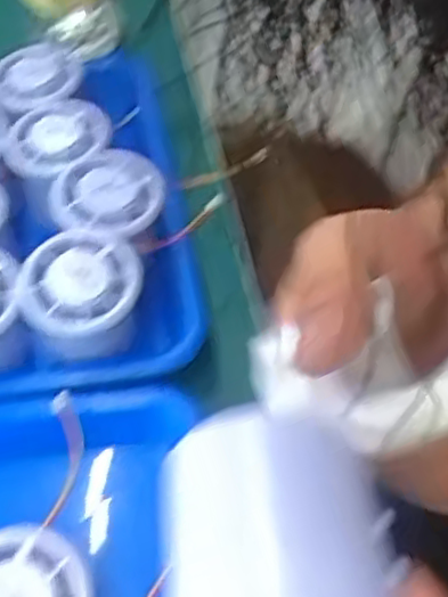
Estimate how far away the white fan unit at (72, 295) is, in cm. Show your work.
Edges: (79, 229), (79, 360)
True span ≈ 6.5 cm
Apparent span = 360 - 229 = 131 px
Focal length ≈ 760 px
Distance from the camera = focal length · true span / apparent span = 760 · 6.5 / 131 = 37.7 cm
